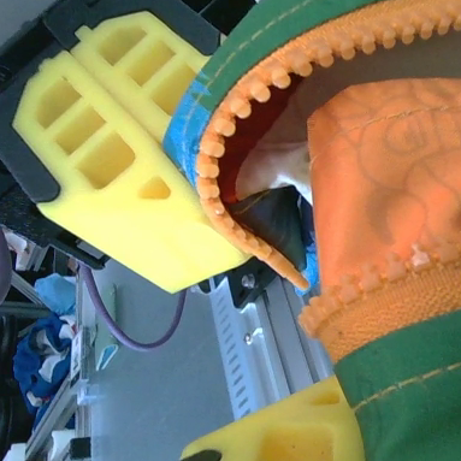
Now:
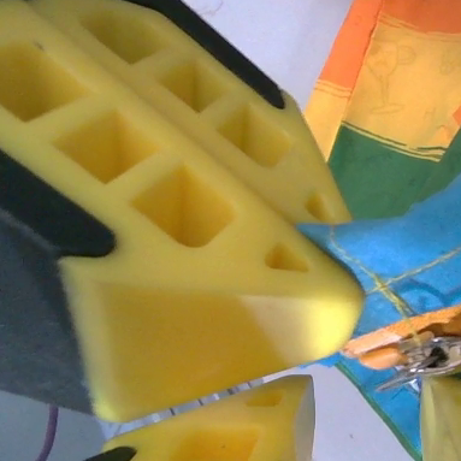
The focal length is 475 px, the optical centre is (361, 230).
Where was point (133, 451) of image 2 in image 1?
on the gripper
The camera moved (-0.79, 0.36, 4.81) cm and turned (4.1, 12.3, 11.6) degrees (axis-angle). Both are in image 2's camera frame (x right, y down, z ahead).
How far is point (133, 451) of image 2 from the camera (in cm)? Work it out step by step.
Same point in image 1: it moves with the camera, so can't triangulate
Estimated depth ≈ 6.3 cm
